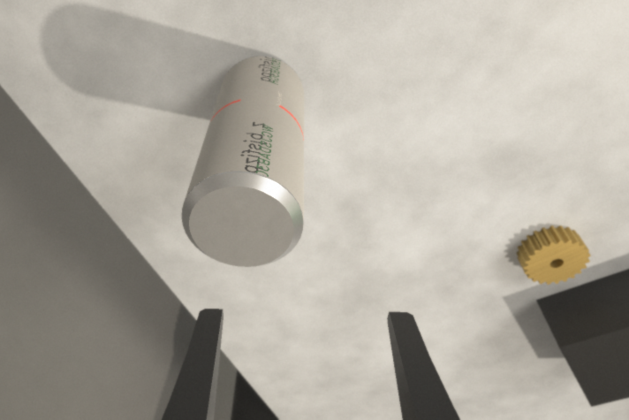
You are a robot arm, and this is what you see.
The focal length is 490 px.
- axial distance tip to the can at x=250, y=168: 7.0 centimeters
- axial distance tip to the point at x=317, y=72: 19.5 centimeters
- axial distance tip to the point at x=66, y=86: 20.0 centimeters
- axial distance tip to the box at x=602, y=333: 13.2 centimeters
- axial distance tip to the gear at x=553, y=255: 16.6 centimeters
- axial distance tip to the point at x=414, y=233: 18.7 centimeters
